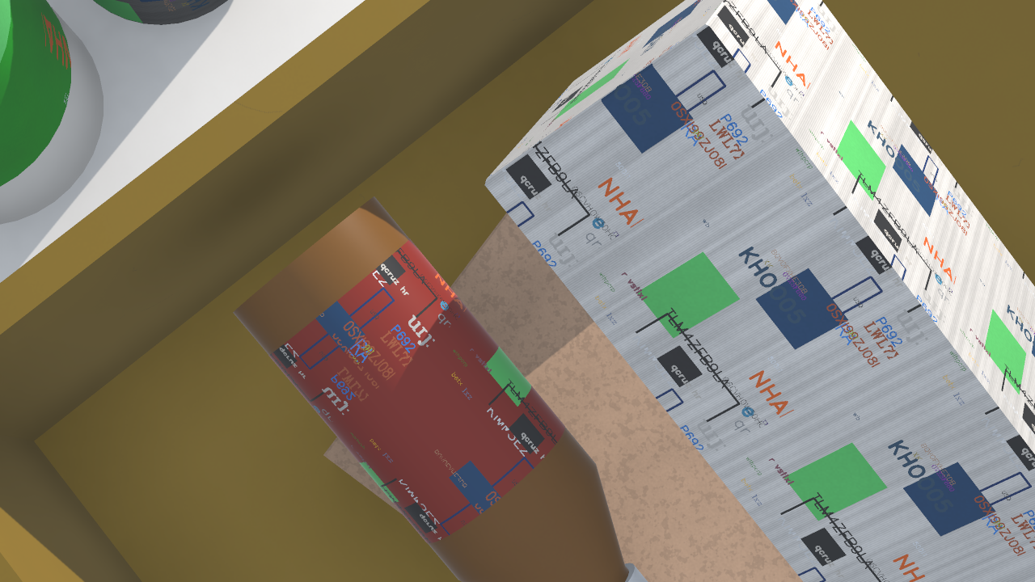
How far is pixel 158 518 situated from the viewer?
52.0cm

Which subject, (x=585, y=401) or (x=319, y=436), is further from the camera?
(x=319, y=436)

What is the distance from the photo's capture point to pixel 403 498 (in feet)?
1.462

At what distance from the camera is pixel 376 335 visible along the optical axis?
0.433m

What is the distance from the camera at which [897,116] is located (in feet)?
1.358

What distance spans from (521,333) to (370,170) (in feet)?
0.257

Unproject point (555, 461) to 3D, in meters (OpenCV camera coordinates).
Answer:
(0.010, 0.045, 0.444)

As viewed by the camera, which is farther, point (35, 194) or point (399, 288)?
point (35, 194)

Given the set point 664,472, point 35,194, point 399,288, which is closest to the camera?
point 399,288

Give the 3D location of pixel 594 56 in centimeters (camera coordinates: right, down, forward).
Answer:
(2.5, -7.6, 54.1)

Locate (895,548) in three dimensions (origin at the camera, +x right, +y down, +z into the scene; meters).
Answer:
(0.090, 0.061, 0.398)

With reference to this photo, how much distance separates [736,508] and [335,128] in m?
0.159

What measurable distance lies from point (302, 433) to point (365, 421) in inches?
3.58

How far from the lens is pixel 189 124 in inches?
21.31

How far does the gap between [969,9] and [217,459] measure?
0.281 metres

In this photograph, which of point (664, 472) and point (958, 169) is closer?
point (664, 472)

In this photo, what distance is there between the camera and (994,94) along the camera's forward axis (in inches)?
21.24

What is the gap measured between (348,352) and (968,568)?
162 millimetres

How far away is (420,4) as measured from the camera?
423 mm

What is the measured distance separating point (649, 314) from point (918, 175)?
76mm

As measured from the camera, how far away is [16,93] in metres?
0.459

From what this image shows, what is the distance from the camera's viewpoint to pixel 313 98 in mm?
424

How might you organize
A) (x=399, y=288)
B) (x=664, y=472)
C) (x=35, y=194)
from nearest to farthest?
(x=399, y=288) → (x=664, y=472) → (x=35, y=194)
